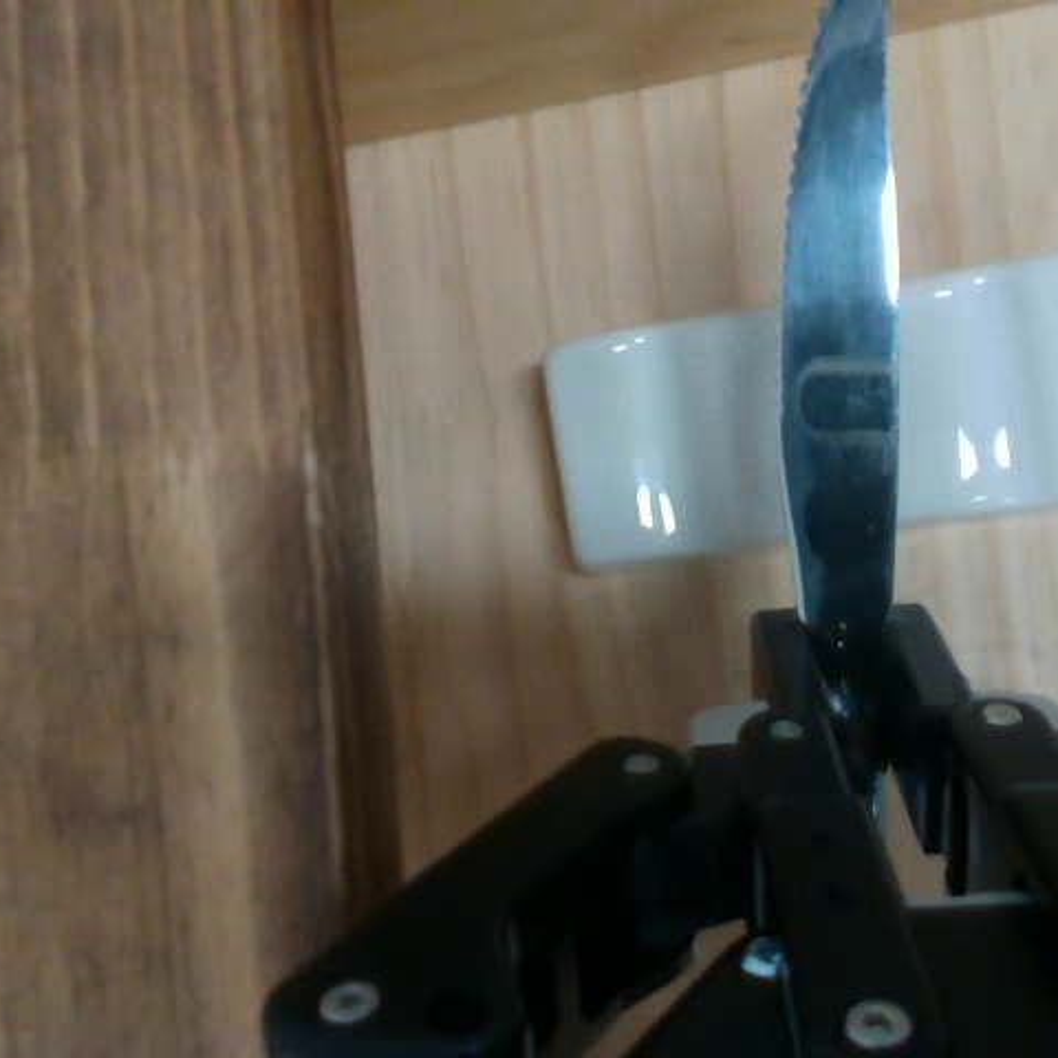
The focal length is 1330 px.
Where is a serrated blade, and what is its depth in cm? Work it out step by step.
Location: (845, 331)
Edge pixels: (783, 328), (895, 328)
Apparent size = 895 - 783 = 112 px
Physical size ≈ 1.4 cm
Depth = focal length × physical size / apparent size = 1330 × 1.4 / 112 = 16.6 cm
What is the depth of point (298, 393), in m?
0.158
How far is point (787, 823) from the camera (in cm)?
12.1
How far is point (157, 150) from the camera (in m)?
0.165
